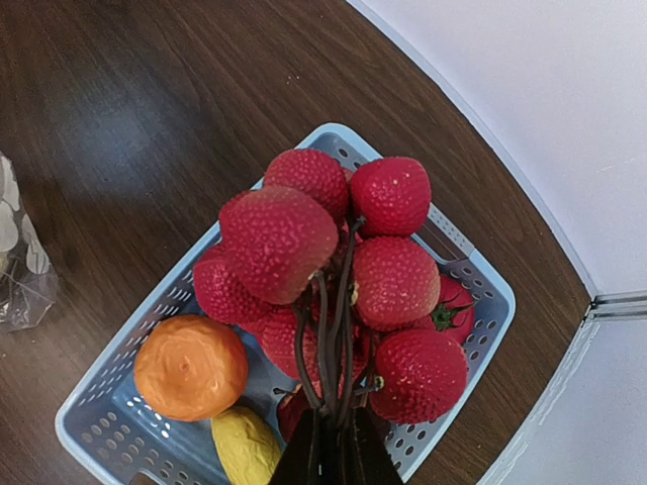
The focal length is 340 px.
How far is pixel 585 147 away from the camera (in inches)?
11.84

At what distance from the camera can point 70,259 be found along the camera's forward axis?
0.242 metres

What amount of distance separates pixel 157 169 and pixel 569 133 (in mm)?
431

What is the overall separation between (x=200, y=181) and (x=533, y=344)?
1.306ft

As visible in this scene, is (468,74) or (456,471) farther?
(468,74)

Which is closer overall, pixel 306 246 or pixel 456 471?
pixel 306 246

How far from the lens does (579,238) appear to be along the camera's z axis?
38.3cm

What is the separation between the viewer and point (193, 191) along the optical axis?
281mm

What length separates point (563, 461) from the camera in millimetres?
271

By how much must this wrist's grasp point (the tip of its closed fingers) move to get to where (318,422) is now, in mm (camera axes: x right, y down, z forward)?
(-4, -7, -11)

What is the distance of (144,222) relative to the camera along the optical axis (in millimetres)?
266

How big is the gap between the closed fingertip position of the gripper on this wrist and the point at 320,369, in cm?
1.9

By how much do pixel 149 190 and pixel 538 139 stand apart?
424 millimetres

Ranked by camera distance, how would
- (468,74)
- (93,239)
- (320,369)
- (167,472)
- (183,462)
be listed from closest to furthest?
(320,369), (167,472), (183,462), (93,239), (468,74)

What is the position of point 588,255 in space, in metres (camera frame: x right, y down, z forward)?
(0.366, 0.021, 0.386)

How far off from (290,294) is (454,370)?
55 millimetres

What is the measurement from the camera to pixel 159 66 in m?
0.293

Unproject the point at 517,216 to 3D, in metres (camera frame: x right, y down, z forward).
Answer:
(0.225, -0.028, 0.367)

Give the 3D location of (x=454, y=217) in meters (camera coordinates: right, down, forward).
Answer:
(0.131, -0.024, 0.342)

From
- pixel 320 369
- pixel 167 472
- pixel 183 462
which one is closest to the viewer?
pixel 320 369

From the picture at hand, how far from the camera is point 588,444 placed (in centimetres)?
26.2

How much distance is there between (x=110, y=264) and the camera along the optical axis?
0.826 ft

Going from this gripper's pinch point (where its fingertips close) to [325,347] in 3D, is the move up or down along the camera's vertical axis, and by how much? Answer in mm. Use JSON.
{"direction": "up", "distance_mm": 24}

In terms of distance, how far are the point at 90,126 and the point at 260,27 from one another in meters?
0.212

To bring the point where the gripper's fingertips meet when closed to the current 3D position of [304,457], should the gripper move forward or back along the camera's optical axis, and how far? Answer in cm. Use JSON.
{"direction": "back", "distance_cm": 2.7}

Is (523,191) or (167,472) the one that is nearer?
(167,472)

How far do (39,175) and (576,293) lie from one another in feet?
2.104
